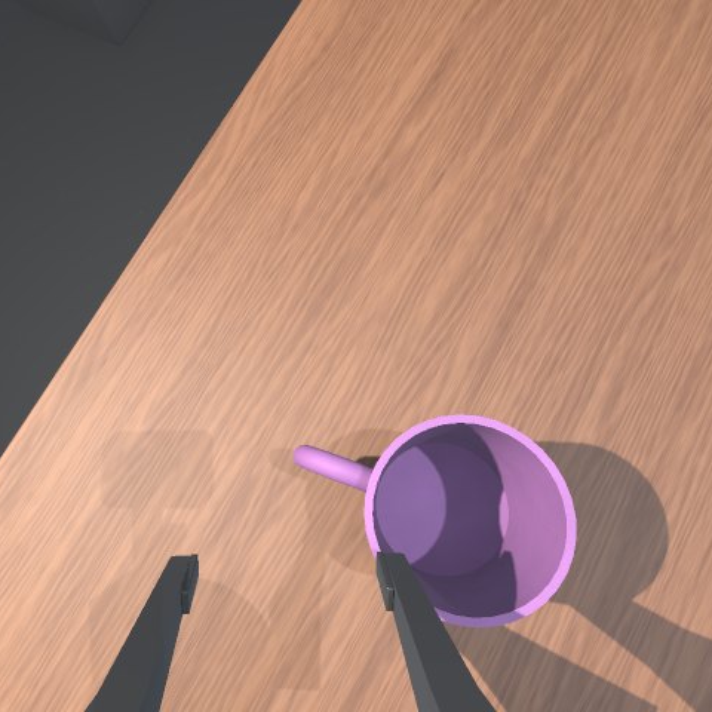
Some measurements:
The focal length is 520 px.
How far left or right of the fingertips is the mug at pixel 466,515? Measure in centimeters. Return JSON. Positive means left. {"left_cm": -9.0}
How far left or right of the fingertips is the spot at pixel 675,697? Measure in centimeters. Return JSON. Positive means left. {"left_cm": -17.4}
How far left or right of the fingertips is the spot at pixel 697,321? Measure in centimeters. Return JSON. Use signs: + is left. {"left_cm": -21.4}
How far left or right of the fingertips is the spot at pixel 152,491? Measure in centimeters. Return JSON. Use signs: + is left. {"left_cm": 7.7}
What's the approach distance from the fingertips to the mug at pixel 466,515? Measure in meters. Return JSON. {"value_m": 0.076}
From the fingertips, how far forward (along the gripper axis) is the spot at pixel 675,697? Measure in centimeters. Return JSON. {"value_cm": 3.0}
